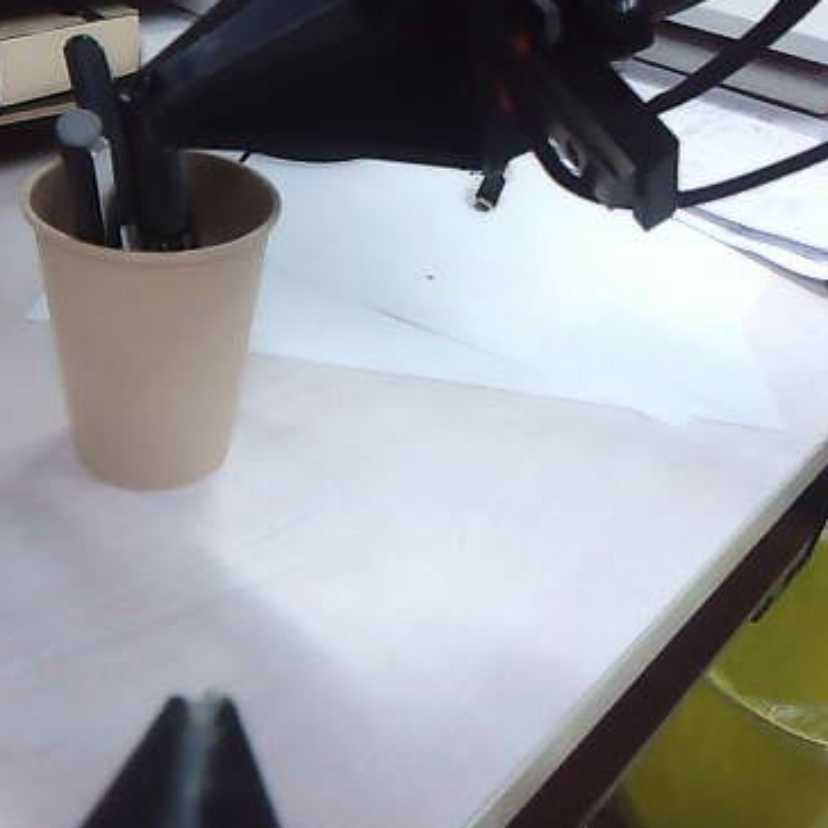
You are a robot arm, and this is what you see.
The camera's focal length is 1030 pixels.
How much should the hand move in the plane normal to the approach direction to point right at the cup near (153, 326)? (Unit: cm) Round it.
Left: 4 centimetres; down: 7 centimetres.

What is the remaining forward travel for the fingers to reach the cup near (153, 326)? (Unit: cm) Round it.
Roughly 19 centimetres.

